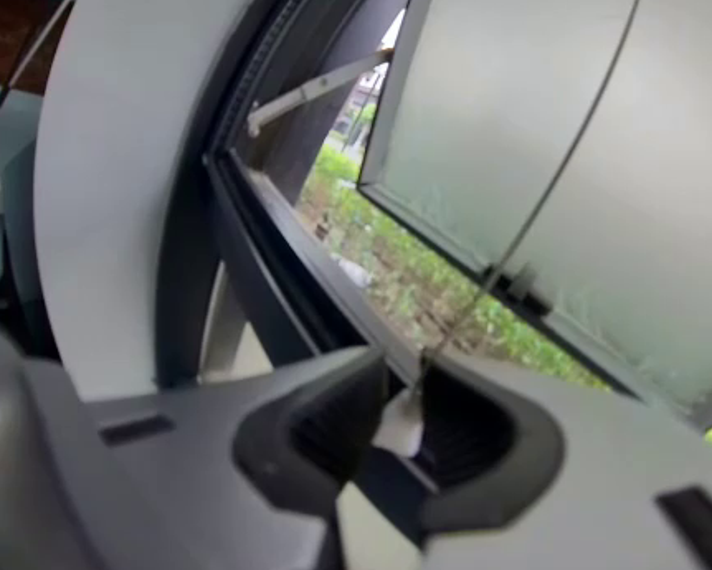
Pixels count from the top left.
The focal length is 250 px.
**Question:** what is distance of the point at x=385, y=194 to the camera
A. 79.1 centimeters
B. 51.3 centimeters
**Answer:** B.

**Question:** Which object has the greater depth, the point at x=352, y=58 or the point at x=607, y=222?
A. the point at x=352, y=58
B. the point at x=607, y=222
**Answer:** A.

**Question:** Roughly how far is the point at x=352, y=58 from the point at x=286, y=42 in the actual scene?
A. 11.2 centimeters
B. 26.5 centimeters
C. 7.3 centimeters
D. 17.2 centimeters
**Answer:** D.

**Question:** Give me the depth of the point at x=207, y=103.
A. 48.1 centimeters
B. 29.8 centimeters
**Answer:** B.

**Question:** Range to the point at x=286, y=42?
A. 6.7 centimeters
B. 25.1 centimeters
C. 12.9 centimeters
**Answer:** B.

